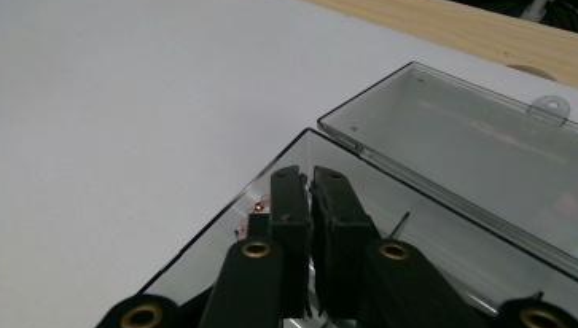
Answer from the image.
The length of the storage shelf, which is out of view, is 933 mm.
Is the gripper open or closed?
Nearly fully closed
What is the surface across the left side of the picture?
A plain white tabletop
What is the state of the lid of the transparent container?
The lid is open.
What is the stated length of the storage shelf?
The stated length of the storage shelf is 933 mm.
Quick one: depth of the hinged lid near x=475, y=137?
8.8 in from the camera.
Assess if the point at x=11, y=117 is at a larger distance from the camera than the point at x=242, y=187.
Yes.
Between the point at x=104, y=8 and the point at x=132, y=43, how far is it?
Close to 3.4 in.
